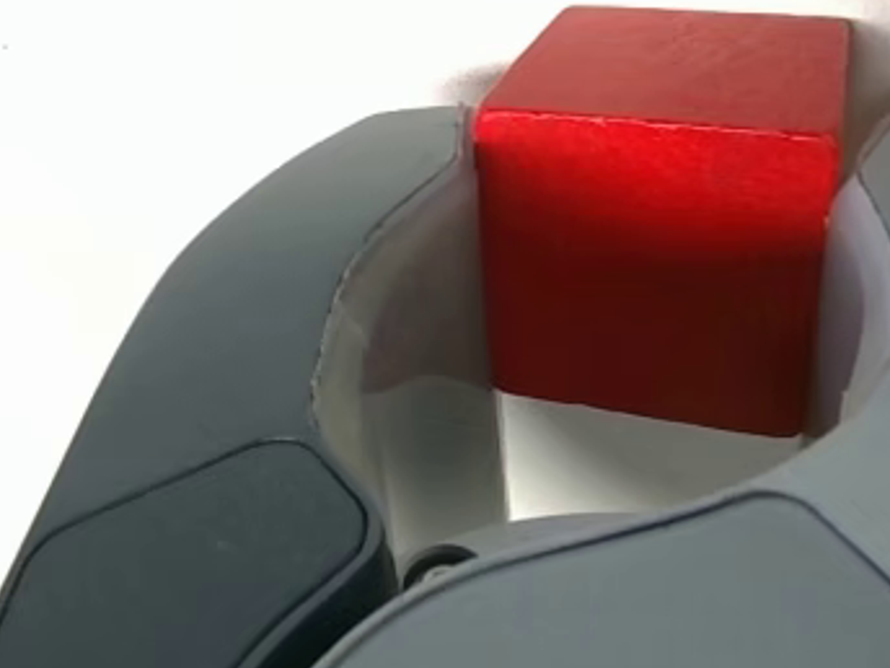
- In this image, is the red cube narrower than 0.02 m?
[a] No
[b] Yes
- [a] No
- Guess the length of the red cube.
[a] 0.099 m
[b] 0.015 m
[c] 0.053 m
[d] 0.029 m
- [c] 0.053 m
